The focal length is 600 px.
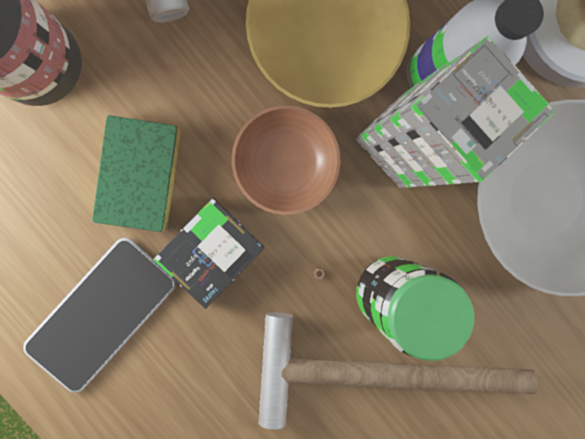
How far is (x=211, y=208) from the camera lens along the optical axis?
1.888 ft

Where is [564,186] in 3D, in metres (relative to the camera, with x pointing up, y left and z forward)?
(0.035, -0.283, 0.624)

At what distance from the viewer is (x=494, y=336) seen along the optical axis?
2.061 ft

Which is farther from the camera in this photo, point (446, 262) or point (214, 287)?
point (446, 262)

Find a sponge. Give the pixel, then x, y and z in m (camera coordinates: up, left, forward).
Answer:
[136,174], at (0.043, 0.147, 0.565)

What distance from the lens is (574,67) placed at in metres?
0.588

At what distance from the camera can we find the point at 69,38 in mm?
556

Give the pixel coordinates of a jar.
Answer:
[416,307]

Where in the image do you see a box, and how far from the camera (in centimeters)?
(208,252), 57.7 centimeters

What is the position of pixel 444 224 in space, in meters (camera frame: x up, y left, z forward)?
(-0.005, -0.157, 0.621)

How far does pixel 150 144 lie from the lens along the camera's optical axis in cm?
56.5

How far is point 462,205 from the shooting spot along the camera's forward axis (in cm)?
62.1

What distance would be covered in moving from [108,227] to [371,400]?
0.321 metres

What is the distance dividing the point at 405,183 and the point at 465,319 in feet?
0.514

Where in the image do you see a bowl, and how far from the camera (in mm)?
(285, 160), 603 mm

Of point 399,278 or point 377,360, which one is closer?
point 399,278

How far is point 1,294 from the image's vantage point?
0.592 metres

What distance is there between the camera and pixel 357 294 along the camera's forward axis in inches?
23.78

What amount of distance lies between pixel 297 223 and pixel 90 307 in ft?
0.725

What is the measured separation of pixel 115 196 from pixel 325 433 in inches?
12.60

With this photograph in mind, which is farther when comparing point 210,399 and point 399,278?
point 210,399
